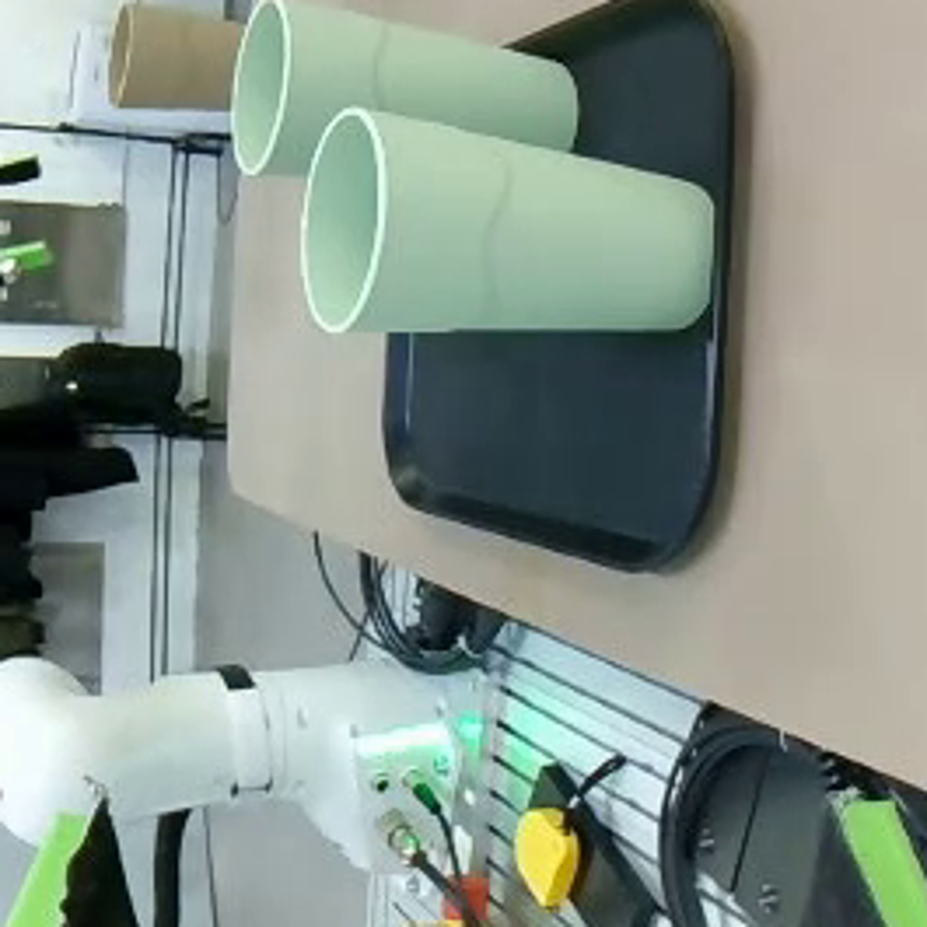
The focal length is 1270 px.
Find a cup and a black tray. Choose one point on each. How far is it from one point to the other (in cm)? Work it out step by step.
Cup: pixel (313, 61), depth ≈ 54.4 cm
Black tray: pixel (561, 442), depth ≈ 63.6 cm
Gap in the image plane ≈ 20.5 cm
Depth gap = 63.6 - 54.4 = 9.2 cm
Distance = √(gap in the image plane² + depth gap²) = √(20.5² + 9.2²) = 22.5 cm
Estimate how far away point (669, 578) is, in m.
0.550
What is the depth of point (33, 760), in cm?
89.2
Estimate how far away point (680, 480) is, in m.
0.541
